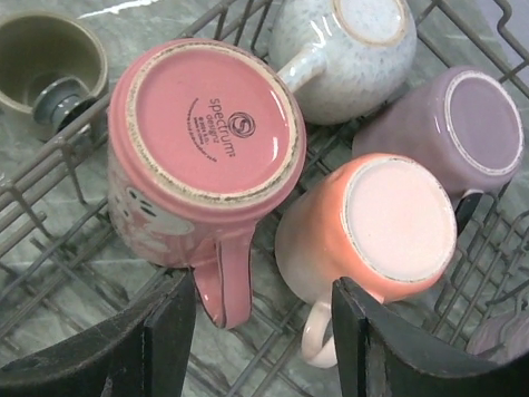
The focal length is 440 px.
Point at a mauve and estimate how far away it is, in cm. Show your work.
Position in the image: (472, 123)
Opposite edges: (393, 103), (520, 162)
Apparent size = sqrt((520 - 393)^2 + (162 - 103)^2) = 140 px
True size ≈ 9.0 cm
Distance from the camera = focal length * true size / apparent size = 440 * 9.0 / 140 = 28.3 cm
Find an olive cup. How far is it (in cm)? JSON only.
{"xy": [26, 63], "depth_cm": 26.2}
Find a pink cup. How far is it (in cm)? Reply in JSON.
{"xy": [207, 123], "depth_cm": 18.7}
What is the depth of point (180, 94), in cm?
18.4
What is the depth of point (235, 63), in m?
0.194
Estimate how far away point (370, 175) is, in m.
0.238
